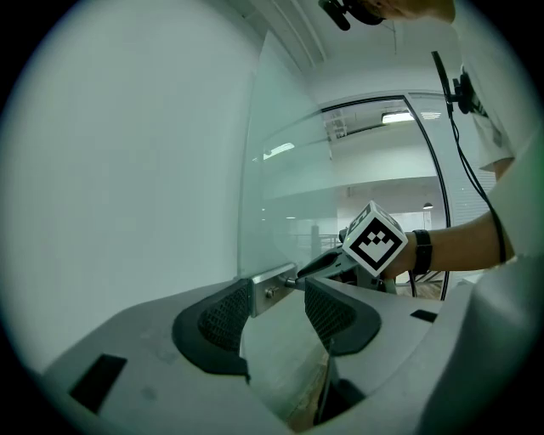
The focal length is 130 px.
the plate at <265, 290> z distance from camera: 8.2 inches.
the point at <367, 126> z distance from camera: 84.3 inches.
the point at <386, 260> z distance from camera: 5.0 inches.
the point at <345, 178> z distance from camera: 99.8 inches.
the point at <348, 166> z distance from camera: 98.4 inches.
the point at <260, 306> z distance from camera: 7.6 inches.
